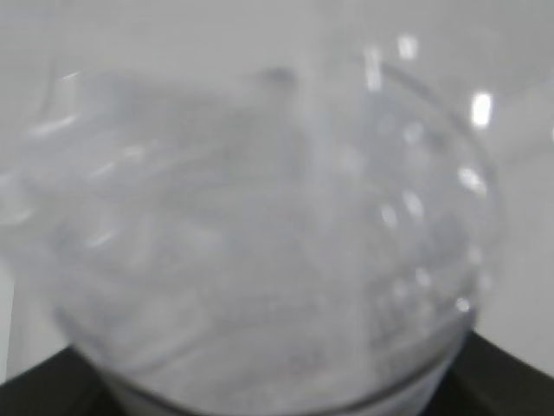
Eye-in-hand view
Depth estimate for the surface at 499,35, please. I need it in cm. Return JSON.
Answer:
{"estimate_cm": 32.5}
how far away is the surface at 516,56 from the camera in this shot
I need it in cm. Return JSON.
Answer:
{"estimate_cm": 32.0}
Tell me the distance from the camera to the surface at 424,13. I need it in cm. Return JSON.
Answer:
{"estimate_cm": 34.6}
Distance of the surface at 512,39 from the lens? I need it in cm. Return JSON.
Answer:
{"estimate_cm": 32.2}
The surface at 490,28 and the surface at 24,364: which one is nearer to the camera? Return JSON.
Answer:
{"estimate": "surface at 490,28"}
